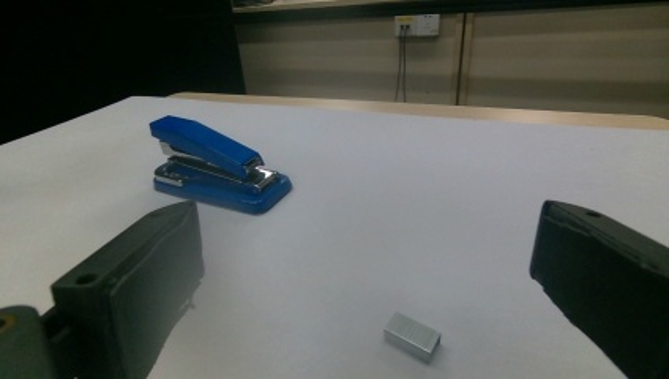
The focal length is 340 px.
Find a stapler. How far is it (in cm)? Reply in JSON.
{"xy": [215, 172], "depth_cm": 29.1}
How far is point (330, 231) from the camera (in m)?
0.244
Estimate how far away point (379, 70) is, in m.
1.484
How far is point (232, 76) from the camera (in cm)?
133.8
